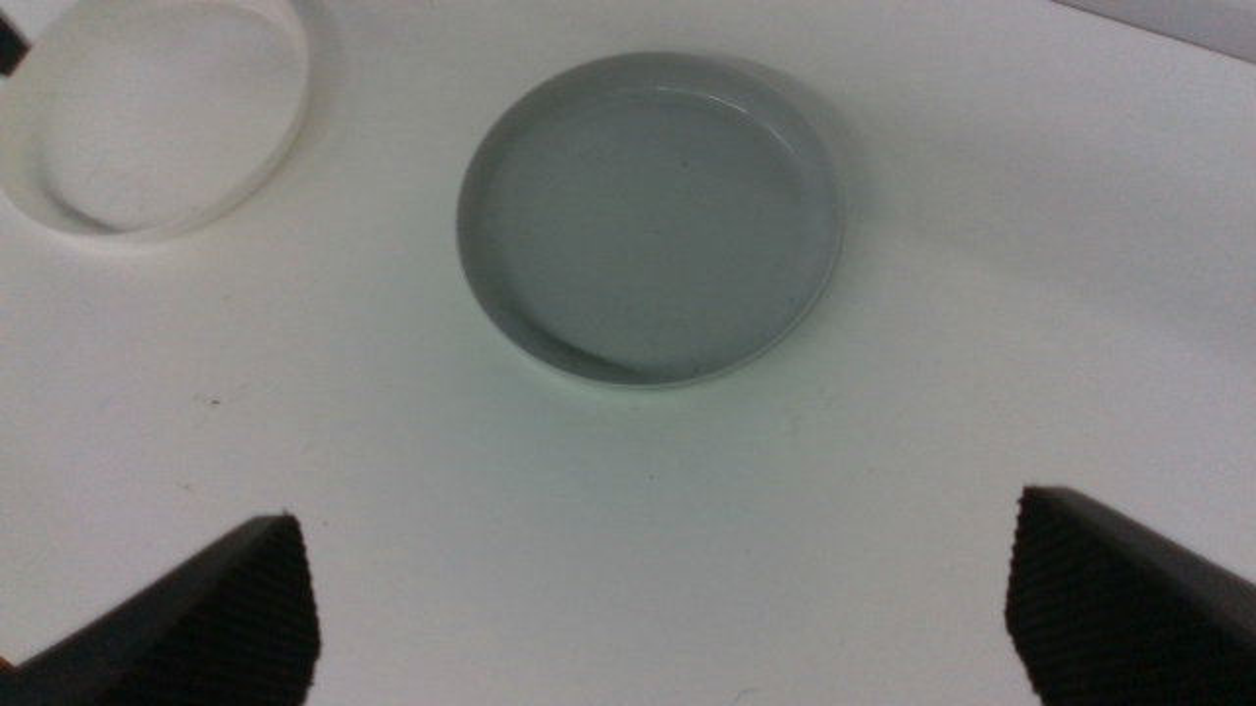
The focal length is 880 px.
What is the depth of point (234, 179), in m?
0.48
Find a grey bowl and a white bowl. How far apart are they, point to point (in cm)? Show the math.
Grey bowl: pixel (648, 212), depth ≈ 44.8 cm
White bowl: pixel (146, 108), depth ≈ 50.4 cm
Gap in the image plane ≈ 29.0 cm
Depth gap = 50.4 − 44.8 = 5.6 cm
Straight-line distance = √(gap in the image plane² + depth gap²) = √(29.0² + 5.6²) = 29.5 cm
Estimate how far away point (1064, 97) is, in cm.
46.1
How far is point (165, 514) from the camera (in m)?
0.41
